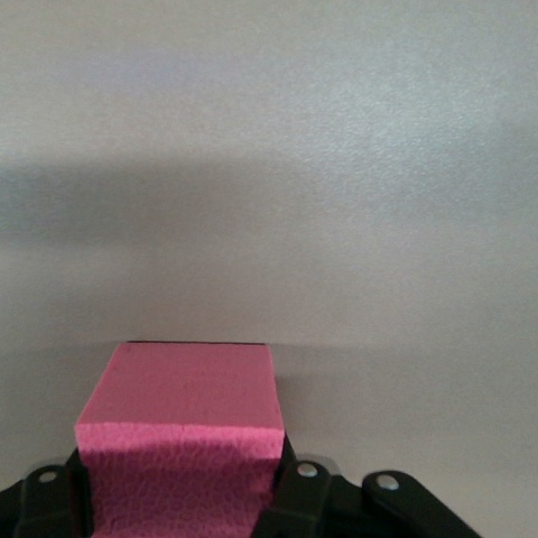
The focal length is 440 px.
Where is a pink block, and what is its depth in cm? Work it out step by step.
Position in the image: (182, 432)
Endpoints: (76, 440), (283, 440)
Size in the image = 283 - 76 = 207 px
True size ≈ 5.7 cm
Distance from the camera = focal length · true size / size in the image = 440 · 5.7 / 207 = 12.1 cm
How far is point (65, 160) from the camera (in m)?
0.157
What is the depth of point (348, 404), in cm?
17.7
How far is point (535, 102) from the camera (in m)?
0.148
